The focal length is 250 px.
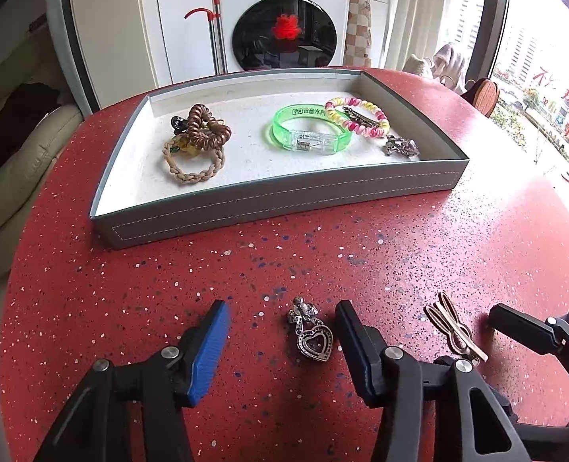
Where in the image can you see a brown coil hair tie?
[204,128]

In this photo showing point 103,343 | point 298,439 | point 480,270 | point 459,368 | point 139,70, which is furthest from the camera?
point 139,70

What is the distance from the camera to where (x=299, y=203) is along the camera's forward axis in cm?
15.7

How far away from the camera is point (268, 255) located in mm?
147

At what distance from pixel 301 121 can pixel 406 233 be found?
0.501ft

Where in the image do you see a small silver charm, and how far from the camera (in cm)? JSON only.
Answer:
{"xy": [401, 147], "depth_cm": 20.3}

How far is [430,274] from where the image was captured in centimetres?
13.9

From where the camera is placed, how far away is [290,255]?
0.147 meters

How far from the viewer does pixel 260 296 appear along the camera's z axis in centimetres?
13.2

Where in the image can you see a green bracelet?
[307,136]

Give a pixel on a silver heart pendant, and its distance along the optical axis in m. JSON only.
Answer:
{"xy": [313, 334], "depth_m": 0.115}

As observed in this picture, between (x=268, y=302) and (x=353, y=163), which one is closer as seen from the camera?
(x=268, y=302)

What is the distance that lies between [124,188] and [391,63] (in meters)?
1.309

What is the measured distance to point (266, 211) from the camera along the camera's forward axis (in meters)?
0.156

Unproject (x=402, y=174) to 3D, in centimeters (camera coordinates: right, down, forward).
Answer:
(8.3, -4.1, 15.6)

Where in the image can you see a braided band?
(194, 165)

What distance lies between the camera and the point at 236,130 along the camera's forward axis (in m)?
0.226

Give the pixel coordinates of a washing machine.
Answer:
(283, 22)

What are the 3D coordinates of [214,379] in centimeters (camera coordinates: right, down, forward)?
(-3.5, 7.4, 10.4)

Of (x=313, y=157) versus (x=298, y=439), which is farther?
(x=313, y=157)

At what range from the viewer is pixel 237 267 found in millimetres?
142

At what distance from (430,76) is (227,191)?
898 mm

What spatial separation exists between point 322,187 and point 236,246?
0.212ft
